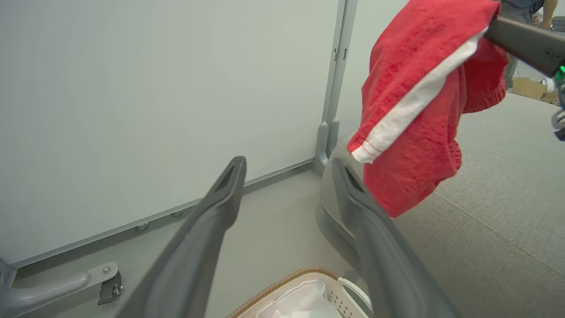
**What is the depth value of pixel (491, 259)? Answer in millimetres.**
311 millimeters

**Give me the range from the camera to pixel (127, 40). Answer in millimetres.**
399 millimeters

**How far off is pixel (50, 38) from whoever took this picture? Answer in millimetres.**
334 millimeters

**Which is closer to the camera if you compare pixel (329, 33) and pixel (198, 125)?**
pixel (198, 125)

